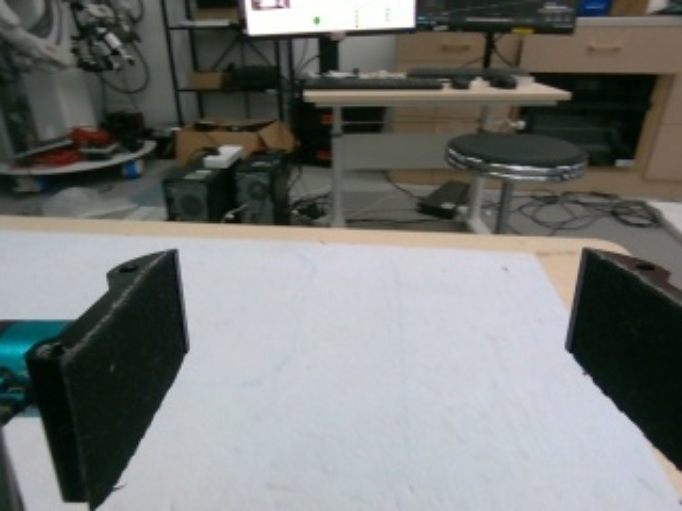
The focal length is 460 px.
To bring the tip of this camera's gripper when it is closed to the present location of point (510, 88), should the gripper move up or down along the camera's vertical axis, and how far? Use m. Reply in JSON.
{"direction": "up", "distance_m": 0.543}

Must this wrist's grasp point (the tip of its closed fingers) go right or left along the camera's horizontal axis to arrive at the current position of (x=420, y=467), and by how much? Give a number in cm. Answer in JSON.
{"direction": "right", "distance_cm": 3.2}

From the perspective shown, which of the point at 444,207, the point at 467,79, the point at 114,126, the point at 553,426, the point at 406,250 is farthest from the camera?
the point at 114,126

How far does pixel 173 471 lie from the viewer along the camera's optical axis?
0.22 metres

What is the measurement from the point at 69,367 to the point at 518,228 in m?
2.21

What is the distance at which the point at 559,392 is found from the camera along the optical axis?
269mm

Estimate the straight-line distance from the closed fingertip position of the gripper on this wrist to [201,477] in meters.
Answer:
0.16

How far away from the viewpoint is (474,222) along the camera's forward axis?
198.8cm

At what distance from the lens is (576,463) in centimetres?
22.6

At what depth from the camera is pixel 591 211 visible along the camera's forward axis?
2278 millimetres

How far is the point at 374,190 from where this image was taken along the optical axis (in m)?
2.58

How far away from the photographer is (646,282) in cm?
8.0

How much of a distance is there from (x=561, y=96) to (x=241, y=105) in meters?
2.41

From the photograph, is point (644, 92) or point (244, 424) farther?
point (644, 92)

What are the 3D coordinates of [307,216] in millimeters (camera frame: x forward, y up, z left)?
(2183, 187, 156)

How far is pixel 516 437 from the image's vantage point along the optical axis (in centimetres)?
24.0

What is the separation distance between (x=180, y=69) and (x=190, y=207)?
6.626 ft

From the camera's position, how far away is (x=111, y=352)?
0.229 ft

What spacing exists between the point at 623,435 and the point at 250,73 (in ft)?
9.99

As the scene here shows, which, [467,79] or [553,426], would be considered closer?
[553,426]

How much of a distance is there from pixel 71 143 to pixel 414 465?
3084mm

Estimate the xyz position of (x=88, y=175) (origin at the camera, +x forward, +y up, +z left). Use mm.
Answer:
(2875, 508, 1602)

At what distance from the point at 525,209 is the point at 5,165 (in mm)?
2865

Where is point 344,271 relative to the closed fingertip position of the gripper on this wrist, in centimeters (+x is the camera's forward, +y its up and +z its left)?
(28.7, -0.6, 0.3)

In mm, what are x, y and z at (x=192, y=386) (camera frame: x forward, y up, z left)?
(273, -78, 88)

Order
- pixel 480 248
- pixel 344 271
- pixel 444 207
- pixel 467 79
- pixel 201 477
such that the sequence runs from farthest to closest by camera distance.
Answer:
pixel 444 207 > pixel 467 79 > pixel 480 248 > pixel 344 271 > pixel 201 477

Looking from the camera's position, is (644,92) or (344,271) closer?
(344,271)
